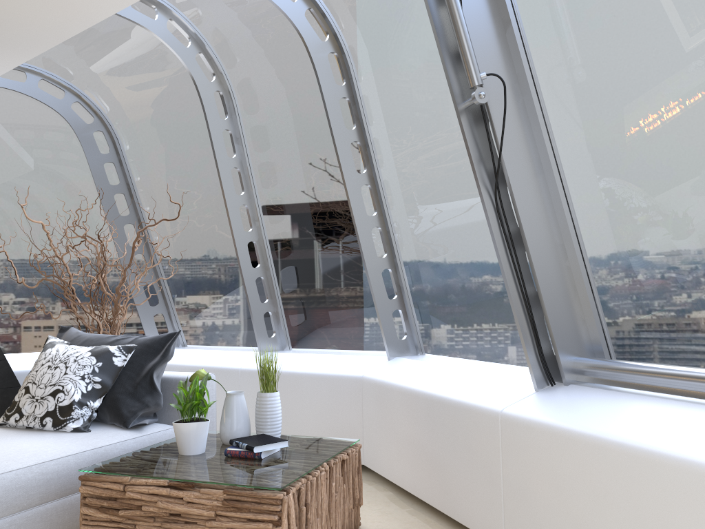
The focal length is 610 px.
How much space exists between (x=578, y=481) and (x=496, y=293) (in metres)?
1.30

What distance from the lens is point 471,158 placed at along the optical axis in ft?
8.65

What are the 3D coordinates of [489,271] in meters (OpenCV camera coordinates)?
(0.74, 0.04, 3.32)

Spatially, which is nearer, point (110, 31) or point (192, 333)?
point (110, 31)

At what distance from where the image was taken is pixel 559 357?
2.62 meters

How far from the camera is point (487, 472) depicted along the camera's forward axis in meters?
2.68

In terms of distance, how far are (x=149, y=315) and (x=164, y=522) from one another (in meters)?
3.64

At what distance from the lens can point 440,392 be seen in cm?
311

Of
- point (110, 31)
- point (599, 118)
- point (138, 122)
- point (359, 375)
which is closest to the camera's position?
point (599, 118)

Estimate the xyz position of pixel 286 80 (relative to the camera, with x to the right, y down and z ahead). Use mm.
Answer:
(-478, -1339, 4438)

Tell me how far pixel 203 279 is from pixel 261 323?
915 millimetres

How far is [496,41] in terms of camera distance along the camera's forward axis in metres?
2.62

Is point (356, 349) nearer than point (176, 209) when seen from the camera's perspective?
Yes

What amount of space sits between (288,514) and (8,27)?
351 centimetres

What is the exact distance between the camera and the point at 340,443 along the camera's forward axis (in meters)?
2.97

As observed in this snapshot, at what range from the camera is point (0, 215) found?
204 inches

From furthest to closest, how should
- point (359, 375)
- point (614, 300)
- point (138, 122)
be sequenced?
point (138, 122) → point (359, 375) → point (614, 300)

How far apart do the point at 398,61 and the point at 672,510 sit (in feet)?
8.76

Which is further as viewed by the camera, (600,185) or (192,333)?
(192,333)

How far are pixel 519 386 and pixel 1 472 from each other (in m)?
2.31

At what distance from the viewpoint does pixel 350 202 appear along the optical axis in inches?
159

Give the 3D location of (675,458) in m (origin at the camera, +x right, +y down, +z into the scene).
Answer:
(0.95, 0.57, 1.79)

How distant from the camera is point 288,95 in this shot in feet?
14.7
